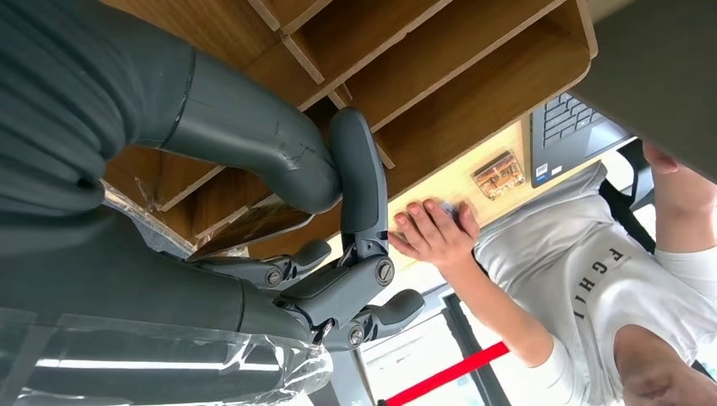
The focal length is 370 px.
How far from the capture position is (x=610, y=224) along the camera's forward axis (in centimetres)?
90.4

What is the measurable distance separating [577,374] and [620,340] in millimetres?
113

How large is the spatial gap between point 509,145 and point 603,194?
2.677 feet

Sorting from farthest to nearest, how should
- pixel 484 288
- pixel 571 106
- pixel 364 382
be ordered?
pixel 364 382
pixel 484 288
pixel 571 106

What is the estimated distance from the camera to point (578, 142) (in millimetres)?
471

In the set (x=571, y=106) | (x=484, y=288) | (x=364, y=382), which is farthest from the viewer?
(x=364, y=382)

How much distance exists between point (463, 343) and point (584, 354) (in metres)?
2.708

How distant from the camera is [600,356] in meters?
0.776

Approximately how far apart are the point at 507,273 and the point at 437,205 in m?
0.560

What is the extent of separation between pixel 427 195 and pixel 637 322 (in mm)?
627

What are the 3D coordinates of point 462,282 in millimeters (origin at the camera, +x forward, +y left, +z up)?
(591, -170, -121)

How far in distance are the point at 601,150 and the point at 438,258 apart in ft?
0.913

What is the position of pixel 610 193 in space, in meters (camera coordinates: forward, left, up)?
(1.054, -0.740, 0.042)

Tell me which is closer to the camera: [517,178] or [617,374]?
[517,178]

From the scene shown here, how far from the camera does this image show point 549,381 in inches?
29.29

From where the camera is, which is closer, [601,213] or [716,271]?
[716,271]

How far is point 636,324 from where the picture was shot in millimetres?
759

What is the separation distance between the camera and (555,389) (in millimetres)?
752

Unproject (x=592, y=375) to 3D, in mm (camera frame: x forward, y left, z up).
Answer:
(772, -503, -361)

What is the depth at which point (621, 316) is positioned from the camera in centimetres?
77.6

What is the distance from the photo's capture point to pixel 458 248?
53.7 centimetres

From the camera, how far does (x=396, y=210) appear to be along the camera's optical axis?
482 mm

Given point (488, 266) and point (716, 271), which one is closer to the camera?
point (716, 271)
